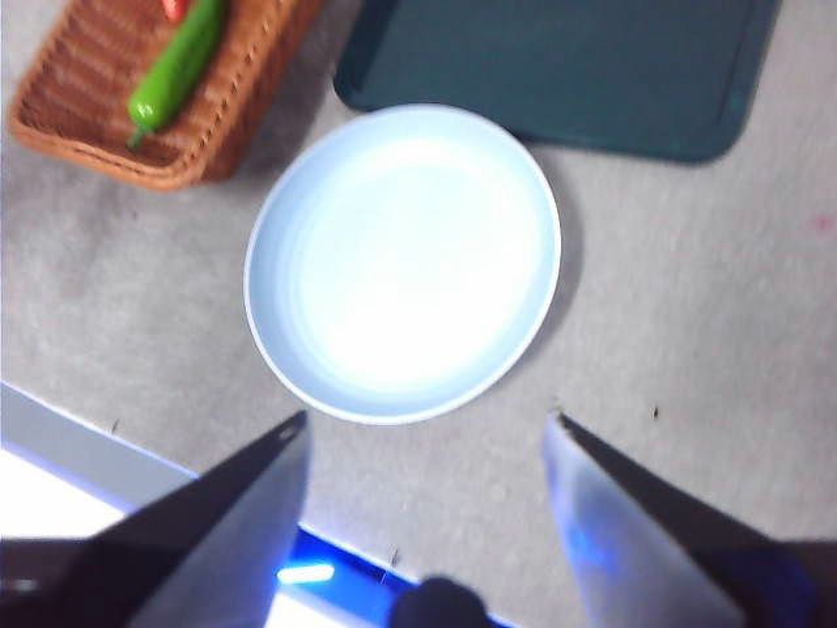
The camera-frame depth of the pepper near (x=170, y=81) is 0.430 meters.
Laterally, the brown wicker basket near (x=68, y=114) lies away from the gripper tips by 0.265 meters left.
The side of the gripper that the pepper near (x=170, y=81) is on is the left.
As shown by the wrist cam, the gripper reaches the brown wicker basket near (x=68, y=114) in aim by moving up.
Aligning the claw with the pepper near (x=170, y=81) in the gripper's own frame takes 0.186 meters left and 0.073 meters up.
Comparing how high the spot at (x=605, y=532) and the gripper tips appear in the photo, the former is lower.
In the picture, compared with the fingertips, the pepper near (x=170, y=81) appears higher.
